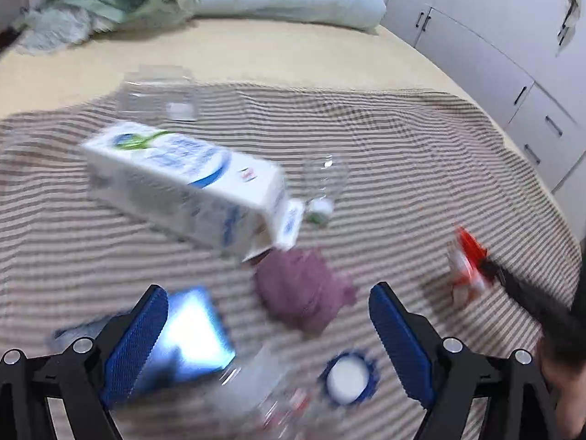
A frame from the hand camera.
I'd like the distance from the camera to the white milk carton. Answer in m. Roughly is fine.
0.22 meters
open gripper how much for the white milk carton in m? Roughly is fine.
0.09 meters
